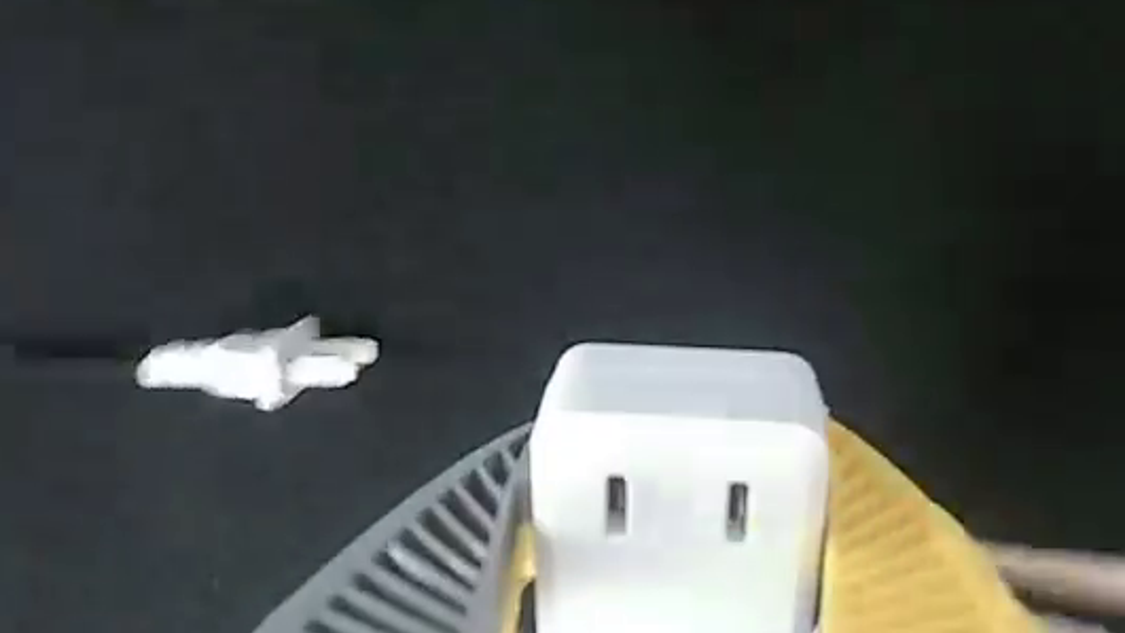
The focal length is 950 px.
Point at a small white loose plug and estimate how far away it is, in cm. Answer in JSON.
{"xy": [259, 367], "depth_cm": 23.8}
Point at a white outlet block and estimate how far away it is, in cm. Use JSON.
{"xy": [670, 547], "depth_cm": 11.2}
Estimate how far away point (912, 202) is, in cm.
23.0
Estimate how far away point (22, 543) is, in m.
0.272
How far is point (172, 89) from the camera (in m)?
0.234
